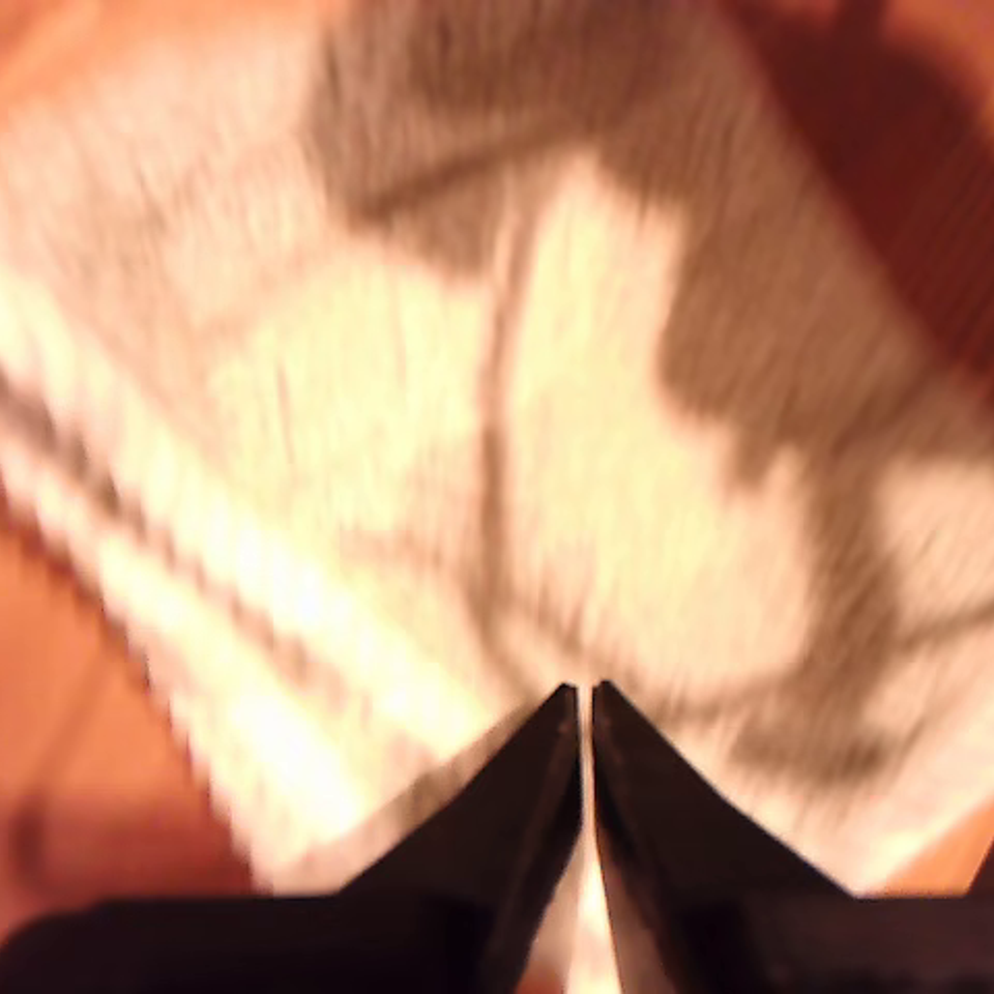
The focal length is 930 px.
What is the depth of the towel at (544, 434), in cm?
17.4
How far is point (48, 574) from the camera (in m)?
0.148
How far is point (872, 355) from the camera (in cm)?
18.8
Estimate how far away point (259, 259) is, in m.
0.159
